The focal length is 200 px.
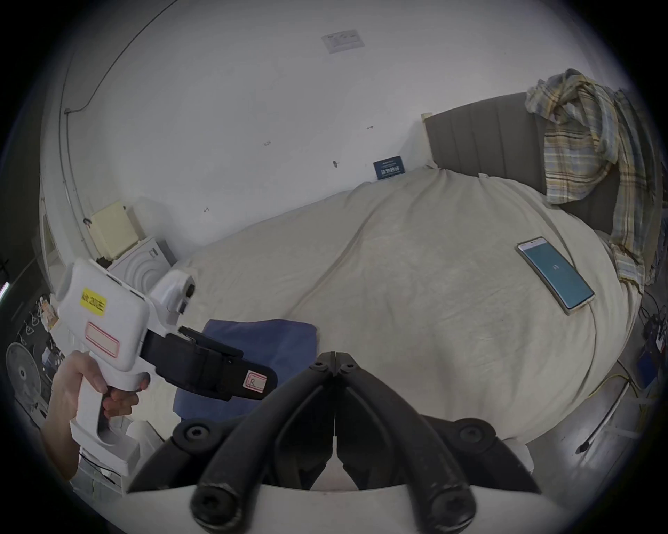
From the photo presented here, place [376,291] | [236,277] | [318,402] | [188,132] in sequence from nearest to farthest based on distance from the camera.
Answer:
[318,402] < [376,291] < [236,277] < [188,132]

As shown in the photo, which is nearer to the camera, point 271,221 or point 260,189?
point 271,221

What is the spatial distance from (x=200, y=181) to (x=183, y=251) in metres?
0.689

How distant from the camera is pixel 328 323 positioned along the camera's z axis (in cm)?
29.6

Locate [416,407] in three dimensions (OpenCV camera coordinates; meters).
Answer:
(0.083, 0.140, 0.154)

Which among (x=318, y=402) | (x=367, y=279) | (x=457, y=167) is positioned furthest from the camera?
(x=457, y=167)

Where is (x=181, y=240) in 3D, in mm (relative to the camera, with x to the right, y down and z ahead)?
(-1327, -230, 1375)

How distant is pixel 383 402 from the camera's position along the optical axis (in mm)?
61

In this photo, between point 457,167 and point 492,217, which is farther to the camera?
point 457,167

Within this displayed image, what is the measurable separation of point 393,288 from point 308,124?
3.676 feet

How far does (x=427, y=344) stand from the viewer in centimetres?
20.8

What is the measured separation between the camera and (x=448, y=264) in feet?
0.985

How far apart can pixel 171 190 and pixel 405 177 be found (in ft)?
5.494

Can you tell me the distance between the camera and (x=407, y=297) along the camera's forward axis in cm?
28.2

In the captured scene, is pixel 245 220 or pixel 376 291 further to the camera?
pixel 245 220

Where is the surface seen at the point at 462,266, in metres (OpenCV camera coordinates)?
(0.212, -0.001, 0.281)

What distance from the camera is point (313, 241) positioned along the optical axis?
0.580m

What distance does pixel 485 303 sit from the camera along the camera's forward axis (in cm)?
21.2

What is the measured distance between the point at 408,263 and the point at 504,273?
0.560 ft

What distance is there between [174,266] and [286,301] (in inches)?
52.90

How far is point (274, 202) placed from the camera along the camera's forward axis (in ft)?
4.001

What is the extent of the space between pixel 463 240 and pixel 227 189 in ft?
4.529

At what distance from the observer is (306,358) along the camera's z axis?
234 mm
